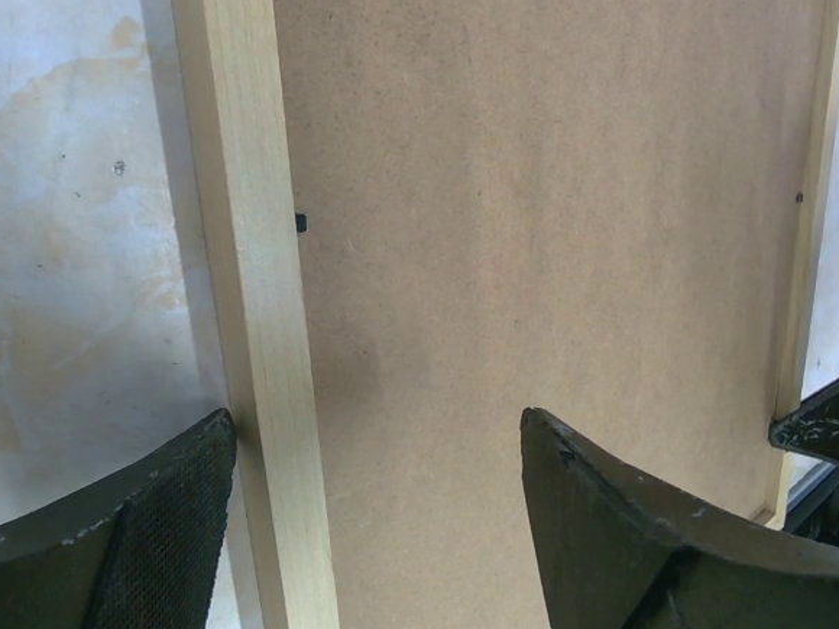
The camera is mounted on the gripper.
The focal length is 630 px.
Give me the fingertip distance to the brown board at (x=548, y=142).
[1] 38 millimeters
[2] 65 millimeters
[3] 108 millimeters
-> 3
